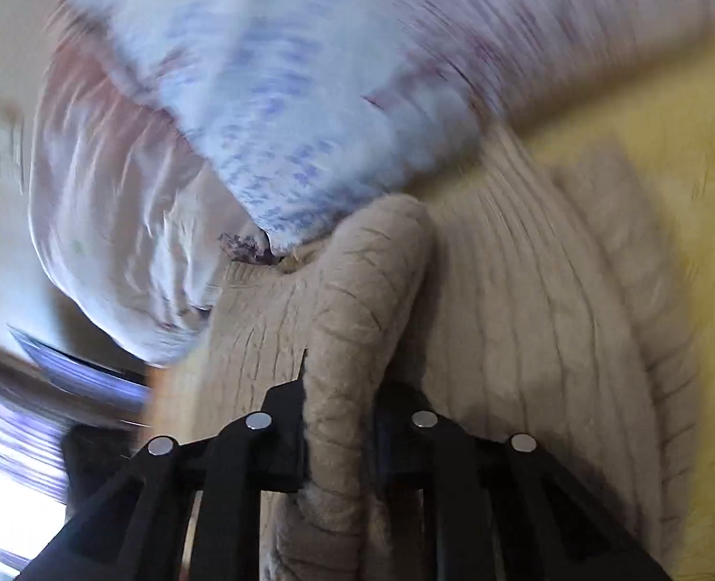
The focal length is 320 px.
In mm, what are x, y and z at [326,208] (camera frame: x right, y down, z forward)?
(-18, -47, 183)

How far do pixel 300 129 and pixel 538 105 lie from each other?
115 millimetres

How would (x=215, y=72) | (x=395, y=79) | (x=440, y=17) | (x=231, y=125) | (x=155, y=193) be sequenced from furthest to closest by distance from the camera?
(x=155, y=193)
(x=231, y=125)
(x=215, y=72)
(x=395, y=79)
(x=440, y=17)

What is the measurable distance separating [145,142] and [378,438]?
28.3 centimetres

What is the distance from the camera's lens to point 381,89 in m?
0.118

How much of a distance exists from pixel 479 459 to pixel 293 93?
161mm

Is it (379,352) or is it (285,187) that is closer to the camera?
(379,352)

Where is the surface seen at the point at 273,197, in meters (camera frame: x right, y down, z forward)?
(-0.052, -0.057, 0.189)

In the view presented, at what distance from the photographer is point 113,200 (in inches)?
9.39

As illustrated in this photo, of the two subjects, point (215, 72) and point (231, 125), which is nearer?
point (215, 72)

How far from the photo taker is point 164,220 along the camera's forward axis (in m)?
0.264

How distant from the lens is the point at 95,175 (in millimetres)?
217

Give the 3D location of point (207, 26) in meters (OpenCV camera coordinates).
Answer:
(-0.077, -0.137, 0.113)

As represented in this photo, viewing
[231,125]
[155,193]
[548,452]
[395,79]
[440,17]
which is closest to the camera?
[548,452]

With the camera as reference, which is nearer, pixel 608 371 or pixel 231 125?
pixel 608 371

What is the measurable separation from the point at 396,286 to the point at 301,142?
0.320ft

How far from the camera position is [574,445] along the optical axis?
2.59 inches

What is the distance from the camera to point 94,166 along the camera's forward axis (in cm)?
21.2

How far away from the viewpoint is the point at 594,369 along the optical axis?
0.070 m

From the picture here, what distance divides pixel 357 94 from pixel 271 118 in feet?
0.167

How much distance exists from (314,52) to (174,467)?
15.7cm

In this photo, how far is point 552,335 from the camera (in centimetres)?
8.4

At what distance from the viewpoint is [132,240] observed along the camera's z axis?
276 mm
